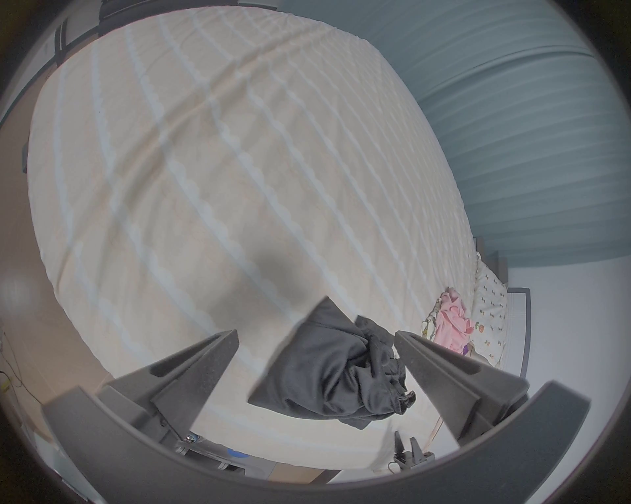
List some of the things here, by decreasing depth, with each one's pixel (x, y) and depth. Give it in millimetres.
pink cloth: [454, 330]; 384 mm
black drawstring bag: [333, 367]; 187 mm

